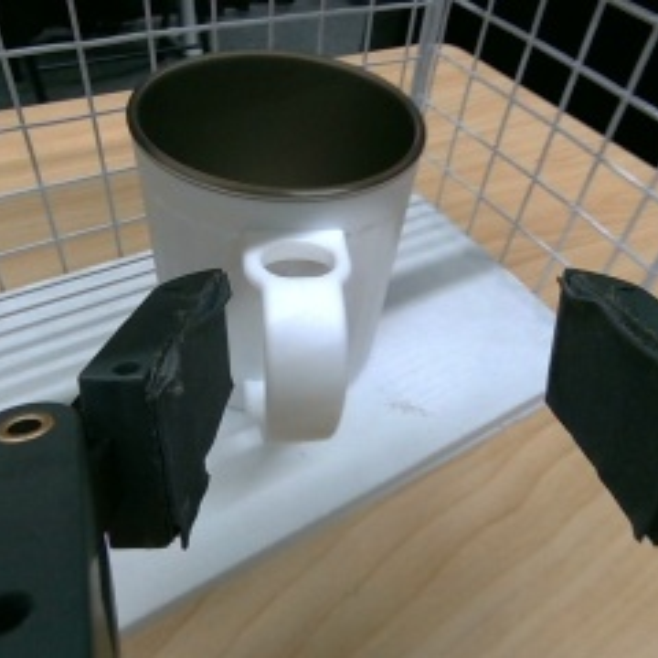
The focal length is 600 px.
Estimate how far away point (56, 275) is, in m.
0.28
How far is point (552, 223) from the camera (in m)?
0.35
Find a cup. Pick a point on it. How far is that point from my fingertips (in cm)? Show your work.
Where the fingertips would meet: pixel (377, 303), depth ≈ 10.8 cm
Cup: pixel (275, 132), depth ≈ 21.8 cm
Forward = object depth − fingertip depth = 21.8 − 10.8 = 11.0 cm
Right of the fingertips ≈ -3.3 cm
Down from the fingertips ≈ -6.8 cm
Total distance = √(forward² + right² + down²) = √(11.0² + (-3.3)² + (-6.8)²) = 13.3 cm
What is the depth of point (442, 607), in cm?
19.7
